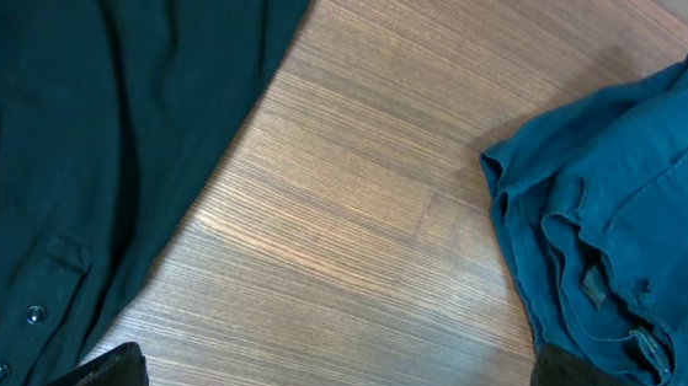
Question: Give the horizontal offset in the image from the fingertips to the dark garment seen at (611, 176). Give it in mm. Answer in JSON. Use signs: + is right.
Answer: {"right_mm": 213}

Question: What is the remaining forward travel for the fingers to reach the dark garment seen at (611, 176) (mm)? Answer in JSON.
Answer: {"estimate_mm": 229}

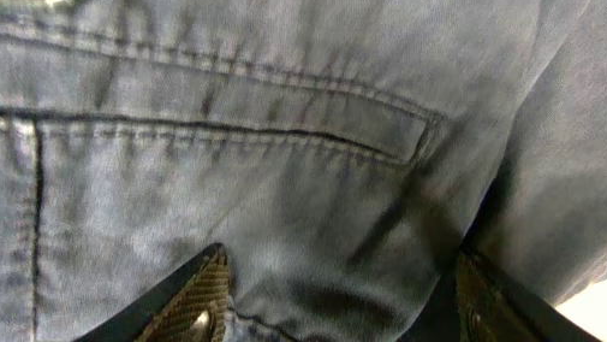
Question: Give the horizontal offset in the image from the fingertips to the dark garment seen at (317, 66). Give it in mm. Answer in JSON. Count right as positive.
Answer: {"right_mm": -5}

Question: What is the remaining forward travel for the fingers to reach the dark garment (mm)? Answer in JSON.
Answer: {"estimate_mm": 6}

